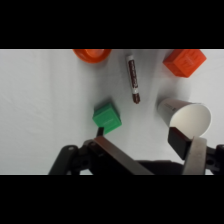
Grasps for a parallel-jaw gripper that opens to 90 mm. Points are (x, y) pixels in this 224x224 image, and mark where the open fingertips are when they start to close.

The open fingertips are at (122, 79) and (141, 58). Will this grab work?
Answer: Yes

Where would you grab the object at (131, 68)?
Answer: [[126, 82], [140, 79]]

